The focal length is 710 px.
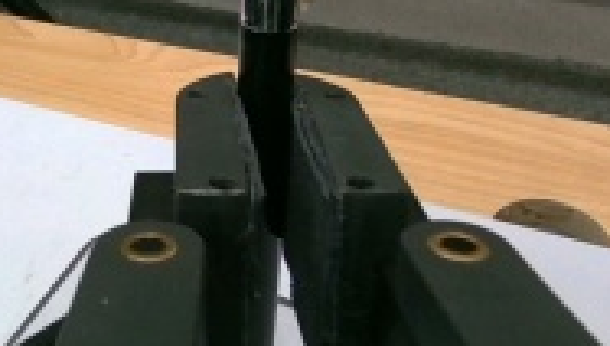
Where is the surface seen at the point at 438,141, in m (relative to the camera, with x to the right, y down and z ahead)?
(0.066, -0.017, 0.372)

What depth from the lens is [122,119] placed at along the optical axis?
15.39 inches

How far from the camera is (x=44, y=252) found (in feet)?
0.987

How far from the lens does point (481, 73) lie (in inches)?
53.49

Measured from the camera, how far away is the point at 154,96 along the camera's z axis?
40.4 cm

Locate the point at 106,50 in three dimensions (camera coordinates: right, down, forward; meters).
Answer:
(-0.128, -0.078, 0.439)

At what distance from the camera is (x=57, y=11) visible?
157.6cm

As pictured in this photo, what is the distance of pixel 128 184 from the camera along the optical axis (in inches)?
12.89

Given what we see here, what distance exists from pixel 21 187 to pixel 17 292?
62 mm

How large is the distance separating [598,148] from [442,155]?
7.2cm

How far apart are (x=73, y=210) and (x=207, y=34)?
121.7cm

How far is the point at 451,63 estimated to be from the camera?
1375 mm

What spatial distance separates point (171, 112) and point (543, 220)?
19.5cm

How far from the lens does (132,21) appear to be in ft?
5.027

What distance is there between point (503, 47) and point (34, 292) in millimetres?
1255

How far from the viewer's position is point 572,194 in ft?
1.132

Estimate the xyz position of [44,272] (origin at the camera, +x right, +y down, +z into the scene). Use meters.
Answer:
(-0.111, 0.043, 0.294)
